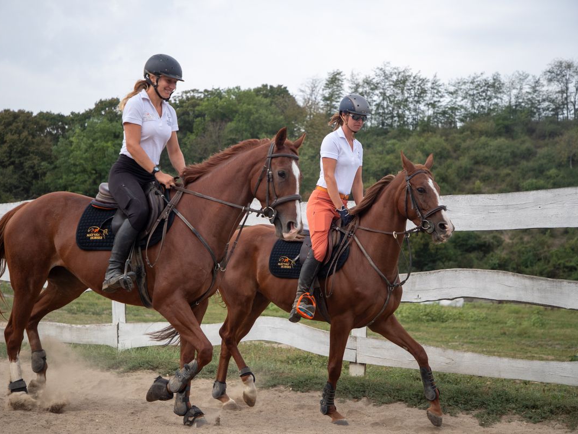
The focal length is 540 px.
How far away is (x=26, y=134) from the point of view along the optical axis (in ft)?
79.6

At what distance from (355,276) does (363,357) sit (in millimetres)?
1863

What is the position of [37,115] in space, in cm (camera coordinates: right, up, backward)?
(-1311, 530, -2792)

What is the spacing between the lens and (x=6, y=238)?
5.88m

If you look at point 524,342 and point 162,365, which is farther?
point 524,342

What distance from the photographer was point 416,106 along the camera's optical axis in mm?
35600

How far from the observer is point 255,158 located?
5052 mm

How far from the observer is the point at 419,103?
3560 cm

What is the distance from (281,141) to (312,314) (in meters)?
1.81

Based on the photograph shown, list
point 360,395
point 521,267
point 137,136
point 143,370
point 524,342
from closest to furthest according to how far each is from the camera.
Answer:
point 137,136 → point 360,395 → point 143,370 → point 524,342 → point 521,267

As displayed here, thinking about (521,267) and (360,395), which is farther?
(521,267)

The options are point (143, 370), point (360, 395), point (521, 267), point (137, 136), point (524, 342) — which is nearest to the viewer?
point (137, 136)

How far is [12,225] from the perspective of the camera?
5877 mm

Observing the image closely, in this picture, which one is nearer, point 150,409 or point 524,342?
point 150,409

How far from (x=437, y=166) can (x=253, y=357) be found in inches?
936

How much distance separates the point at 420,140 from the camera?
102 ft

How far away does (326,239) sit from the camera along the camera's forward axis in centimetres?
571

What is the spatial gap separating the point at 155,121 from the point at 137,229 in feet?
3.56

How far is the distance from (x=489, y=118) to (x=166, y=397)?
111 ft

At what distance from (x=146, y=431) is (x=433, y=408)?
2744 millimetres

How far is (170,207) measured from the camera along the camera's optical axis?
5.14 meters

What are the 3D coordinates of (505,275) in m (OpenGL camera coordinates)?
(2.32, -0.62, -5.86)

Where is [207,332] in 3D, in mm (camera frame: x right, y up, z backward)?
(-1212, -1713, -7995)
